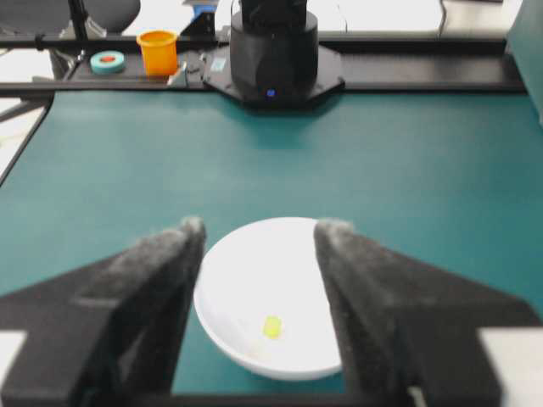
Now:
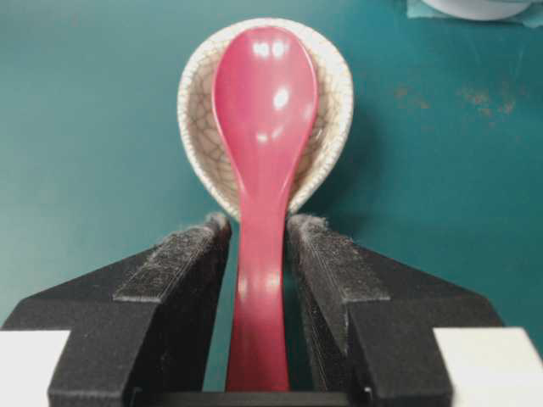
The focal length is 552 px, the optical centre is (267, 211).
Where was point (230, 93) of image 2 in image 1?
out of view
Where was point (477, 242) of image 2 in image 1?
out of view
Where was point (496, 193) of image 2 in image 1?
out of view
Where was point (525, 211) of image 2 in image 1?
out of view
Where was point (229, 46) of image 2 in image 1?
out of view
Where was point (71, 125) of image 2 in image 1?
out of view
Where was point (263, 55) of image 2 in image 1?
out of view
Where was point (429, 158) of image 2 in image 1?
out of view
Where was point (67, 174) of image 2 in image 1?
out of view
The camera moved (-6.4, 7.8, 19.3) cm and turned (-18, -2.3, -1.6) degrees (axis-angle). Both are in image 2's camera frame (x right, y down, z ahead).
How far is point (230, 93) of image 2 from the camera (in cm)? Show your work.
In image 1: out of view, so can't triangulate
Depth: about 20.1 cm
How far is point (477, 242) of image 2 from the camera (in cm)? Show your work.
In image 1: out of view, so can't triangulate
Depth: about 20.1 cm
